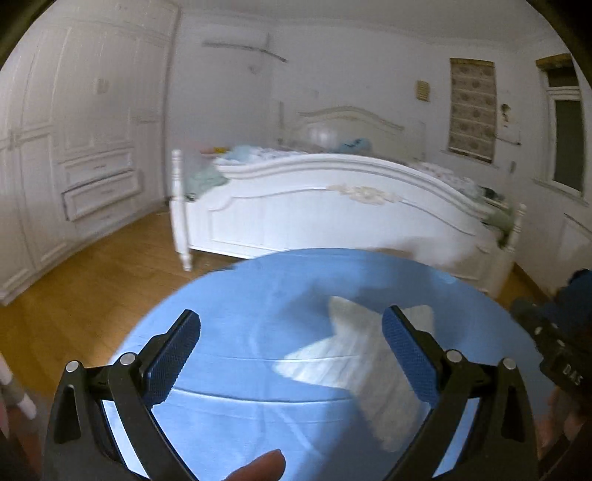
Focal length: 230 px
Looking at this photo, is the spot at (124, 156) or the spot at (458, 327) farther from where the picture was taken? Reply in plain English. The spot at (124, 156).
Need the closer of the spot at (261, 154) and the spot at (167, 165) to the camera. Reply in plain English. The spot at (261, 154) is the nearer one.
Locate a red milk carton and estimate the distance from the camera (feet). I can't find the red milk carton in this picture.
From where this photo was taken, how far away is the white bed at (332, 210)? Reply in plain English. It's roughly 3.2 ft from the lens.
